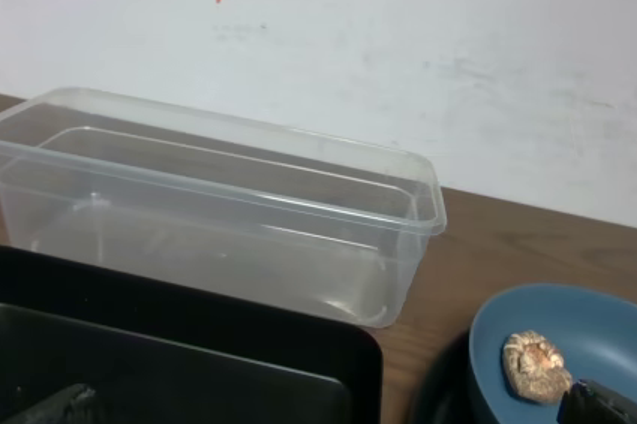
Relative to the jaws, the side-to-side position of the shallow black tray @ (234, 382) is 6.0 cm to the left.
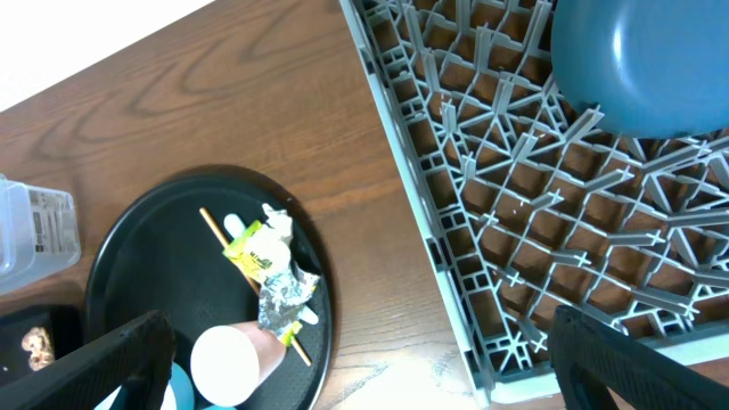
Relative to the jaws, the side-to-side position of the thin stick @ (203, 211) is 20.8 cm to the left.
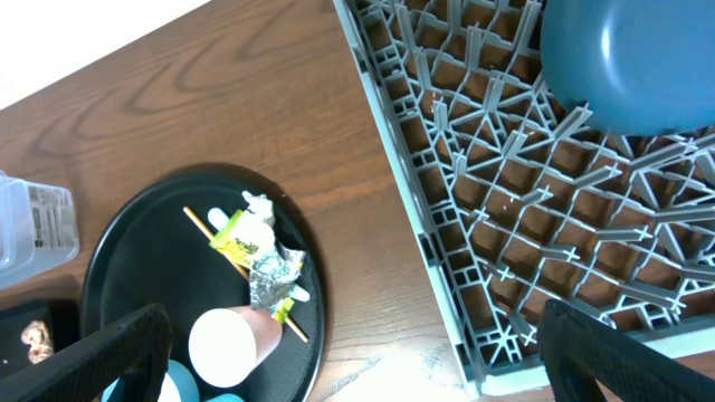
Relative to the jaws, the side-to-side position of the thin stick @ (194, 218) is 21.4 cm to the left.
